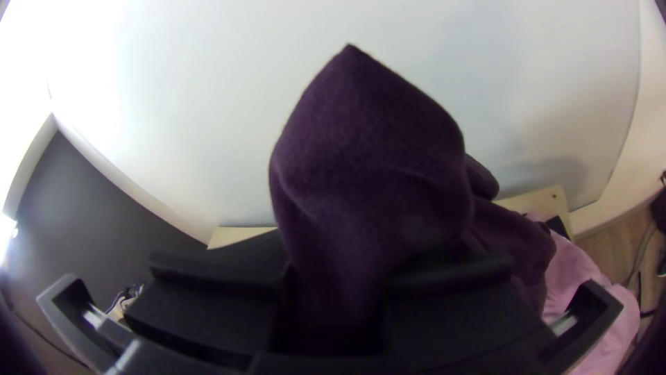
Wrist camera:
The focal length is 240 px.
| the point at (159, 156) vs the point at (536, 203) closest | point at (536, 203) |
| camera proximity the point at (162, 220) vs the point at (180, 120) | point at (180, 120) |
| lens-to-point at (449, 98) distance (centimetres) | 32 |
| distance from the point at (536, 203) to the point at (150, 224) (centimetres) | 214 |
